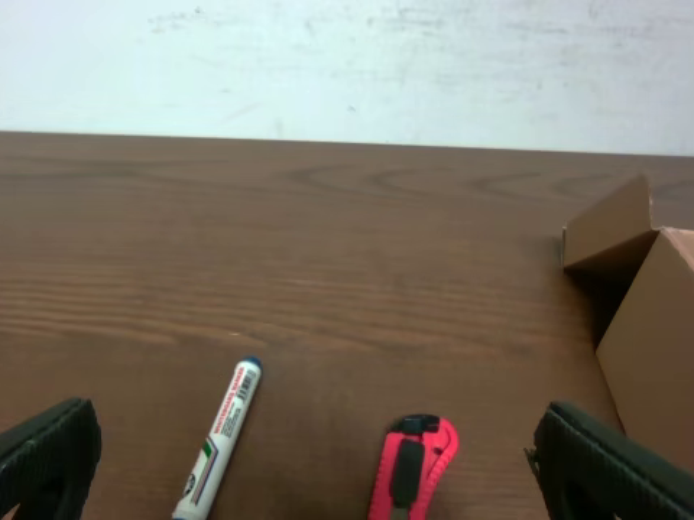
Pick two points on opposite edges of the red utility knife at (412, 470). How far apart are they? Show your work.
Actual size: about 3.0 cm
Opposite edges: (381, 462), (440, 477)
Size in pixels = sqrt((440 - 381)^2 + (477 - 462)^2) = 61 px
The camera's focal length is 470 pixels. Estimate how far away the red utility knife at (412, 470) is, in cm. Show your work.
Depth = focal length * actual size / size in pixels = 470 * 3.0 / 61 = 23.1 cm
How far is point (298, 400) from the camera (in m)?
0.280
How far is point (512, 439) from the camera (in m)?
0.262
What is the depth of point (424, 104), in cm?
55.3
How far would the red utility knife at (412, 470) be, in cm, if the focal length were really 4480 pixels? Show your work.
Depth = focal length * actual size / size in pixels = 4480 * 3.0 / 61 = 220.3 cm
